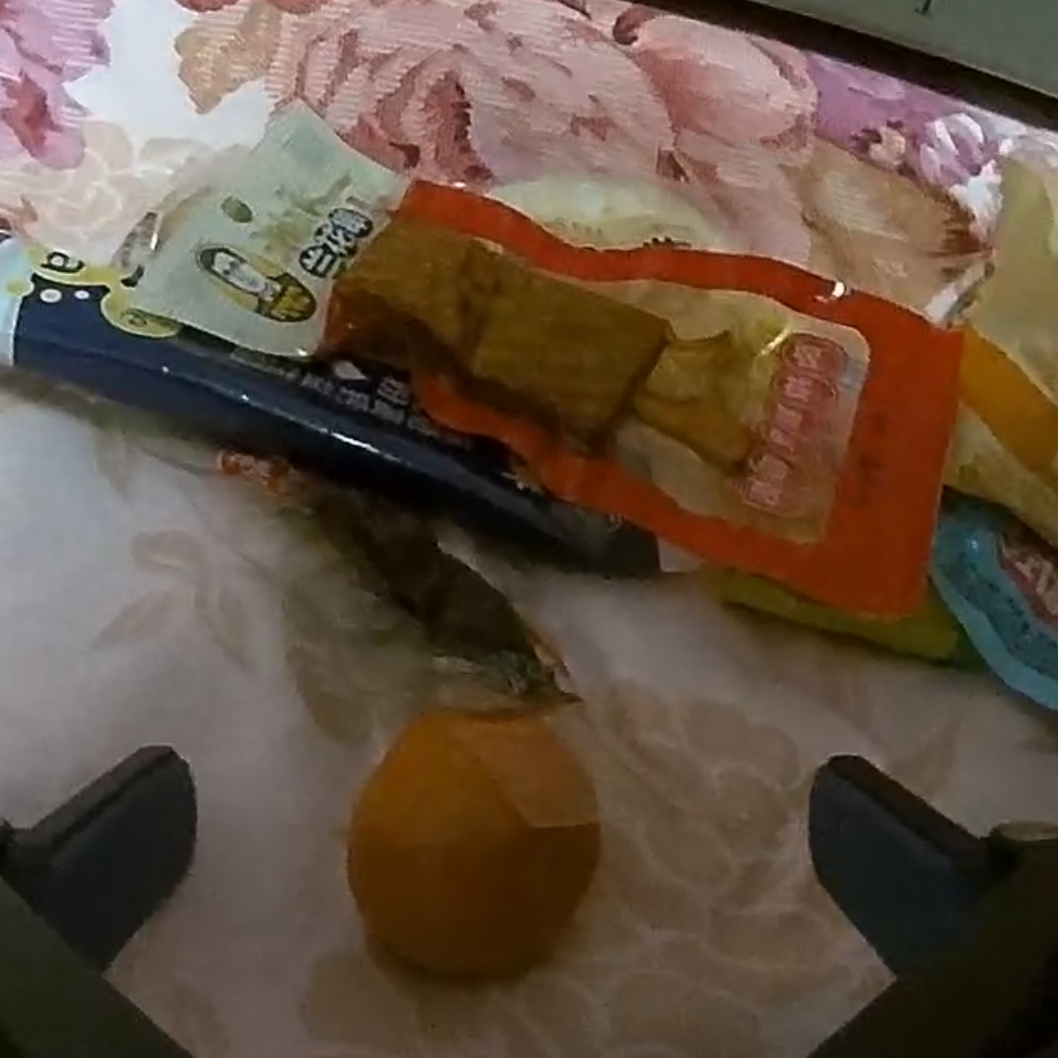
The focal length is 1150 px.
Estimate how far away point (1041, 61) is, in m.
0.291
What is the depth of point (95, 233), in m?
0.261
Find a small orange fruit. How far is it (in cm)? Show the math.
Location: (477, 829)
Opposite edges: (348, 841), (598, 846)
Size in the image = √((598 − 348)² + (846 − 841)²) = 250 px
Physical size ≈ 3.3 cm
Distance from the camera = focal length × physical size / size in the image = 1150 × 3.3 / 250 = 15.2 cm
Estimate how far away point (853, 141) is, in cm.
29.7
